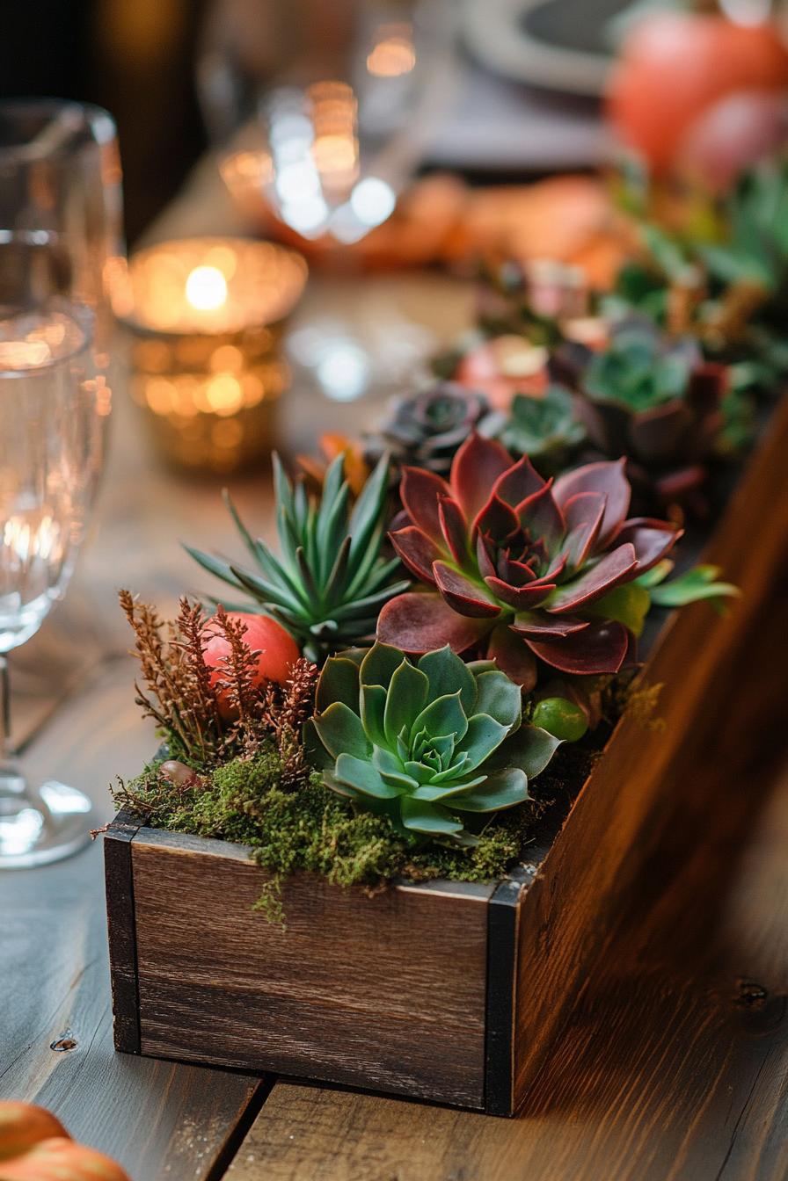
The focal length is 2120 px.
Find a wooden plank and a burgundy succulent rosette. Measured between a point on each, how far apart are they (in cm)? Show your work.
Wooden plank: pixel (309, 975), depth: about 69.5 cm
Burgundy succulent rosette: pixel (522, 563), depth: about 73.3 cm
Offset across the image: about 15.4 cm
Depth offset = 73.3 - 69.5 = 3.8 cm
Total distance = sqrt(offset across the image^2 + depth offset^2) = sqrt(15.4^2 + 3.8^2) = 15.9 cm
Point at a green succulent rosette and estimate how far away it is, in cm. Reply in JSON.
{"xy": [426, 738], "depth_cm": 69.0}
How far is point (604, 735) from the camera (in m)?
0.749
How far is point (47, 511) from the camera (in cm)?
81.5
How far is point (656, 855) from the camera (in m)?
0.861
